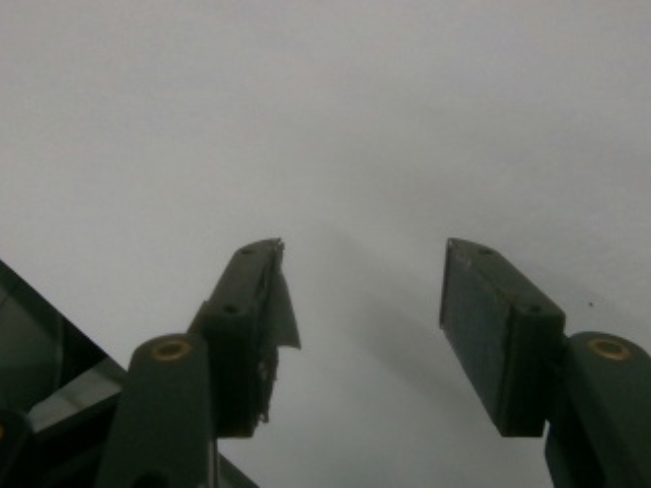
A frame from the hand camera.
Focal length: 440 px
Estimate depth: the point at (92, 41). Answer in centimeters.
approx. 20.1 cm
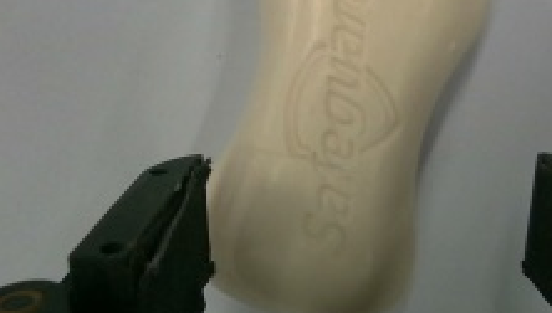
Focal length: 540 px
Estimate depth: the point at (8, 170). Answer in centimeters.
approx. 15.3 cm
